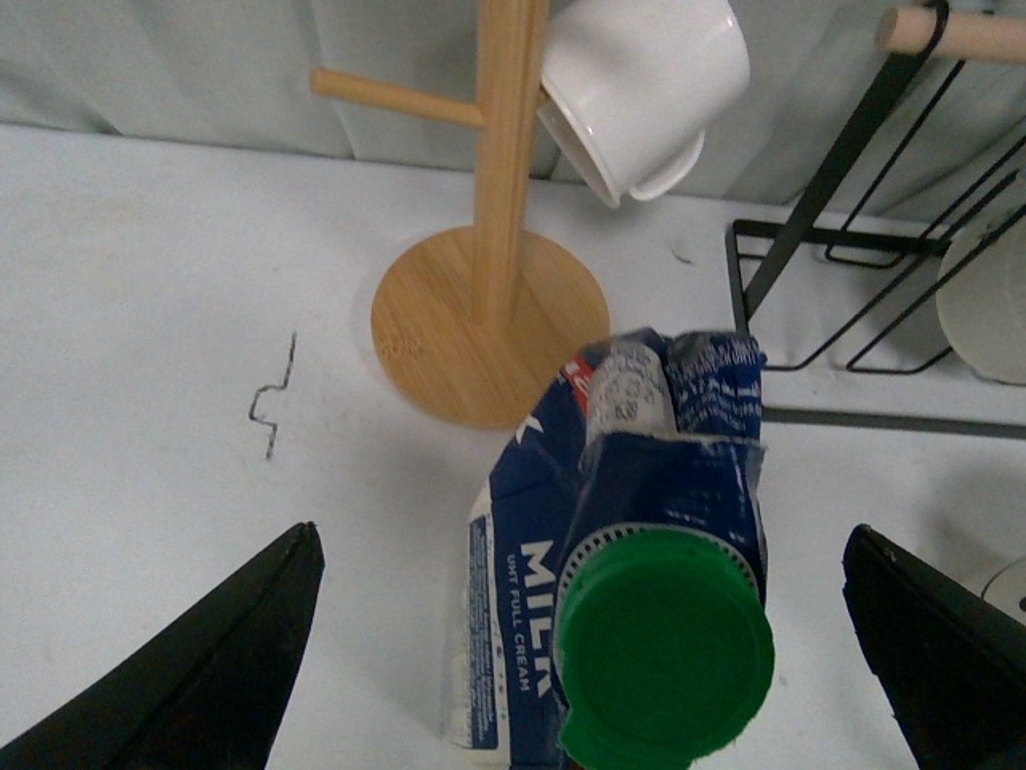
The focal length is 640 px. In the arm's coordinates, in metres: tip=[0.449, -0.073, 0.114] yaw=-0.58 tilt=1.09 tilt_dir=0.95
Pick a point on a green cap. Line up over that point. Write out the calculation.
Green cap: pixel (664, 637)
Where the gripper would land: (569, 529)
Gap right in the picture: about 0.011 m
Gap up in the picture: about -0.018 m
Picture right, in the arm's axes = (cos(yaw), sin(yaw)) = (cos(-0.58), sin(-0.58)) = (0.836, -0.548)
Picture up, in the arm's axes = (-sin(yaw), cos(yaw)) = (0.548, 0.836)
Move = gap right * picture right + gap up * picture up = 0.011 * (0.836, -0.548) + (-0.018) * (0.548, 0.836) = (-0.001, -0.021) m
New position = tip + move = (0.449, -0.073) + (-0.001, -0.021) = (0.448, -0.094) m
Length of the move = sqrt((-0.001)^2 + (-0.021)^2) = 0.021 m
Lined up to begin with (within 0.02 m)? 0.021 >= 0.02, so no
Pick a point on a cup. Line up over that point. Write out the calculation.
Cup: pixel (638, 72)
Where the gripper would land: (569, 529)
Gap right in the picture: about 0.034 m
Gap up in the picture: about 0.174 m
Picture right, in the arm's axes = (cos(yaw), sin(yaw)) = (cos(-0.58), sin(-0.58)) = (0.836, -0.548)
Picture up, in the arm's axes = (-sin(yaw), cos(yaw)) = (0.548, 0.836)
Move = gap right * picture right + gap up * picture up = 0.034 * (0.836, -0.548) + 0.174 * (0.548, 0.836) = (0.124, 0.127) m
New position = tip + move = (0.449, -0.073) + (0.124, 0.127) = (0.573, 0.054) m
Length of the move = sqrt(0.124^2 + 0.127^2) = 0.177 m
Lined up to begin with (within 0.02 m)? 0.177 >= 0.02, so no
